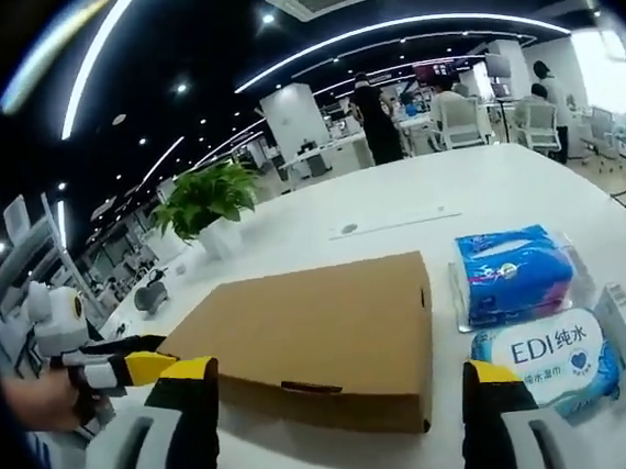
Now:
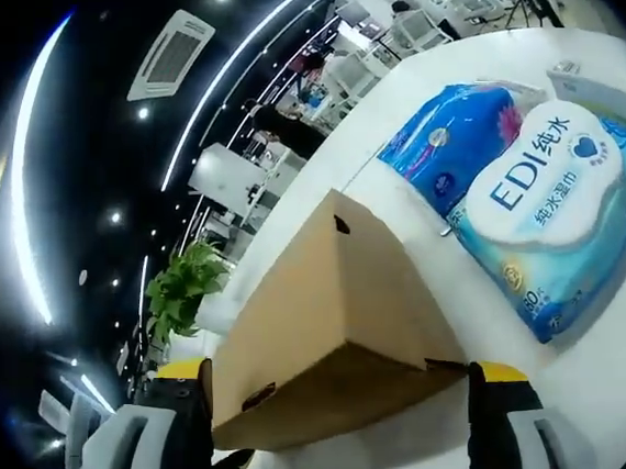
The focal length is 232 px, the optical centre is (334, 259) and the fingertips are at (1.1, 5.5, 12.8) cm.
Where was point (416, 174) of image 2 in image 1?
[476, 282]
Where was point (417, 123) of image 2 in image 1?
[500, 242]
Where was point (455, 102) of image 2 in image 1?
[535, 252]
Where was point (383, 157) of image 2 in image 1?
[460, 243]
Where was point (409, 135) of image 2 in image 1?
[489, 246]
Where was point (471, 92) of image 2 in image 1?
[550, 252]
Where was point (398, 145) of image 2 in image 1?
[477, 247]
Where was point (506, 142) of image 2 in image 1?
[543, 304]
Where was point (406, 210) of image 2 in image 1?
[446, 289]
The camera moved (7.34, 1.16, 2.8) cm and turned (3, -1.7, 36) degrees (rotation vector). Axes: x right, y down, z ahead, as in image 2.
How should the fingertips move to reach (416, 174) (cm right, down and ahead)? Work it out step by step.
Same point in image 1: (476, 282)
Lens distortion: too large to triangulate
Depth by eye ≈ 16.8 cm
Right of the camera ≈ 6.5 cm
Down from the camera ≈ -6.8 cm
Offset = (right, down, depth) - fingertips = (6.5, -6.8, 16.8) - (1.1, 5.5, 12.8) = (5.4, -12.3, 4.0) cm
Between the fingers? no
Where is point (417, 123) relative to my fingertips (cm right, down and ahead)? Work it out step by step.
Same point in image 1: (500, 242)
Lens distortion: too large to triangulate
Depth by eye ≈ 19.0 cm
Right of the camera ≈ 8.2 cm
Down from the camera ≈ -13.4 cm
Offset = (right, down, depth) - fingertips = (8.2, -13.4, 19.0) - (1.1, 5.5, 12.8) = (7.1, -18.9, 6.2) cm
Between the fingers? no
